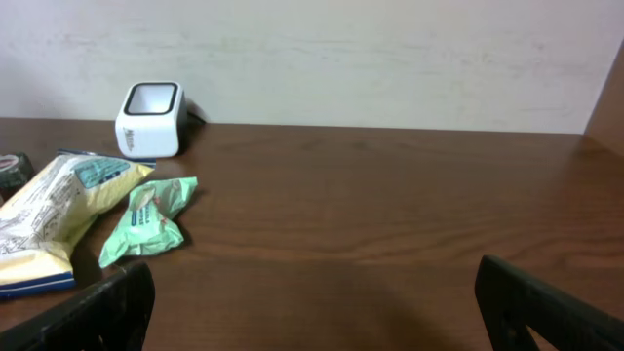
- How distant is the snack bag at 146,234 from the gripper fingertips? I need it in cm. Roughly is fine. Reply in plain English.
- About 26 centimeters.
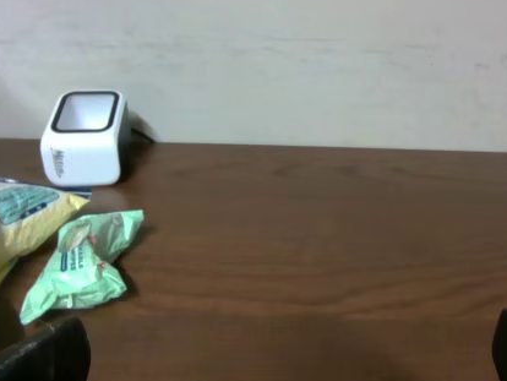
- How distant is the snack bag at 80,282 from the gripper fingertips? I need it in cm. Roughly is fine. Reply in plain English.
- About 26 centimeters.
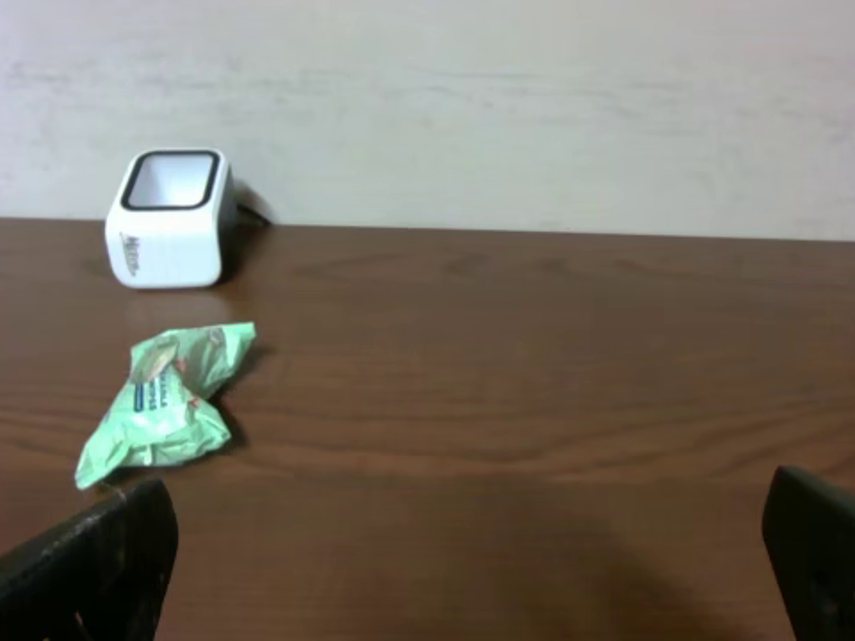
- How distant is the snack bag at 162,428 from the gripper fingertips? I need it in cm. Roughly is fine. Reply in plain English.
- About 26 centimeters.
